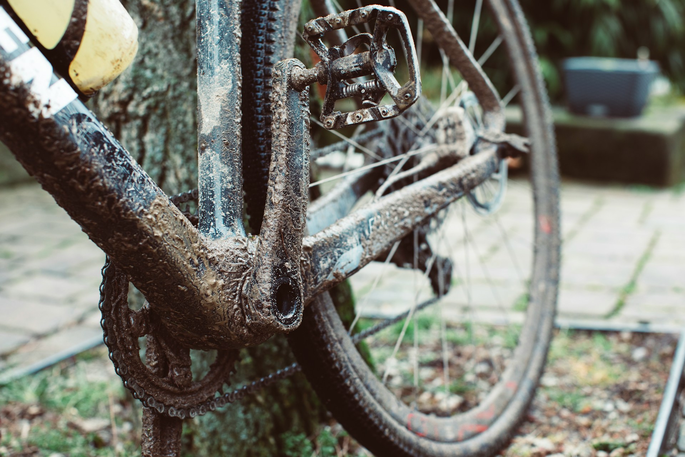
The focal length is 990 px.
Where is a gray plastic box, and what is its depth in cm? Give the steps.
Pixel: (608, 85)
Opposite edges: (566, 85), (650, 84)
Size in pixels = √((650 − 566)² + (85 − 84)²) = 84 px
True size ≈ 28.9 cm
Depth = focal length × true size / size in pixels = 990 × 28.9 / 84 = 340.6 cm
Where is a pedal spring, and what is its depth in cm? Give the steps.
Pixel: (361, 89)
Opposite edges: (341, 92), (381, 85)
Size in pixels = √((381 − 341)² + (92 − 85)²) = 41 px
True size ≈ 3.8 cm
Depth = focal length × true size / size in pixels = 990 × 3.8 / 41 = 91.8 cm
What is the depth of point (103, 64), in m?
0.844
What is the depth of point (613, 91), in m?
3.344
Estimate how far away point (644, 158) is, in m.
3.221
